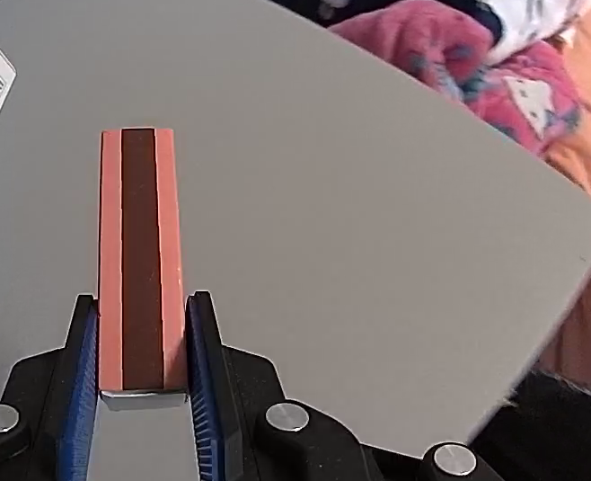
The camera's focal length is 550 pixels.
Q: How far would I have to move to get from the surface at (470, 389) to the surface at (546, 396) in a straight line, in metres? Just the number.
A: 0.13
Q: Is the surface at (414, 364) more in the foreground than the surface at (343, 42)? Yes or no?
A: Yes.
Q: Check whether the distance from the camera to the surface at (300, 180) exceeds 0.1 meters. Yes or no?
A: Yes.
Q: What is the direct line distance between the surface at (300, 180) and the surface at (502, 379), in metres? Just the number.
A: 0.14
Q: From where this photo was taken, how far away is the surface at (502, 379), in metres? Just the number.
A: 0.22
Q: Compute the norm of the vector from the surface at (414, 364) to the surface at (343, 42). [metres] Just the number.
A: 0.22
